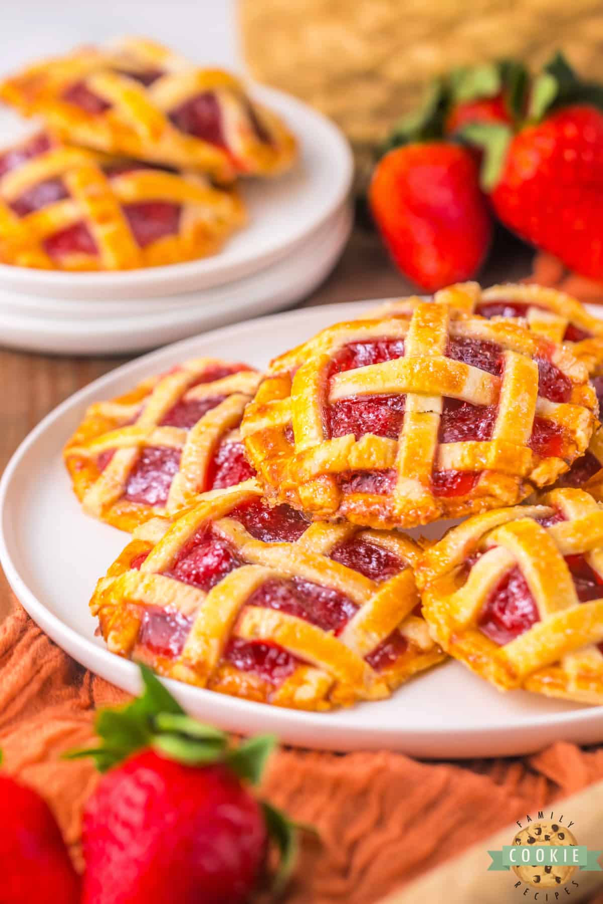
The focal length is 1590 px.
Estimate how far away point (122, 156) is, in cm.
46.2
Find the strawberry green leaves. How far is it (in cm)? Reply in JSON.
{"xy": [188, 751], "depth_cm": 24.7}
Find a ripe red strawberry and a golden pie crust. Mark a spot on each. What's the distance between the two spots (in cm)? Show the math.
Ripe red strawberry: pixel (432, 212), depth ≈ 46.3 cm
Golden pie crust: pixel (256, 624), depth ≈ 30.5 cm
Gap across the image ≈ 11.3 cm
Depth gap = 46.3 - 30.5 = 15.8 cm
Total distance = √(gap across the image² + depth gap²) = √(11.3² + 15.8²) = 19.4 cm
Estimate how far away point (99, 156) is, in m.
0.459
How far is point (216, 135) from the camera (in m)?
0.469
